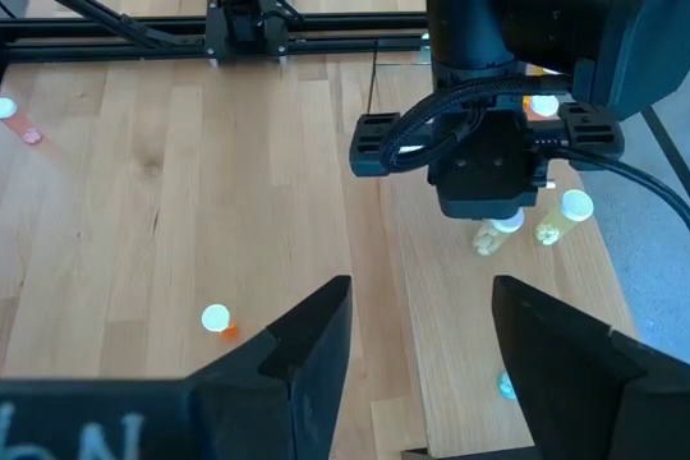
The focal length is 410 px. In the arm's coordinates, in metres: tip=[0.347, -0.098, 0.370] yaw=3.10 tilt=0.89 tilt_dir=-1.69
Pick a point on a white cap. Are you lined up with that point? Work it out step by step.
White cap: pixel (576, 202)
Going straight down, the gripper lands at: (354, 420)
Error right in the image ≈ 0.170 m
Error up in the image ≈ 0.148 m
Image right, in the arm's axes = (cos(yaw), sin(yaw)) = (cos(3.10), sin(3.10)) = (-0.999, 0.042)
Image up, in the arm's axes = (-sin(yaw), cos(yaw)) = (-0.042, -0.999)
Move = error right × image right + error up × image up = 0.170 × (-0.999, 0.042) + 0.148 × (-0.042, -0.999) = (-0.176, -0.141) m
New position = tip + move = (0.347, -0.098) + (-0.176, -0.141) = (0.171, -0.239) m
Distance to move = √((-0.176)² + (-0.141)²) = 0.226 m
Lined up (within 0.02 m)? 0.226 ≥ 0.02, so no
